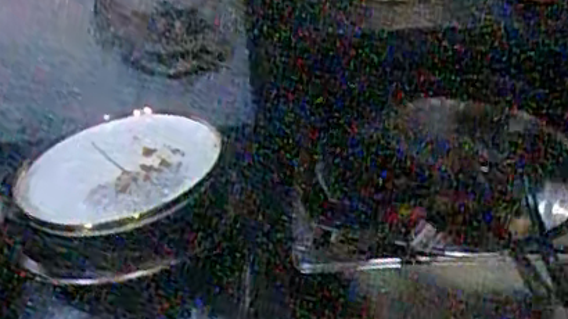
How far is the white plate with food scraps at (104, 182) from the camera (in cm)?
78.0
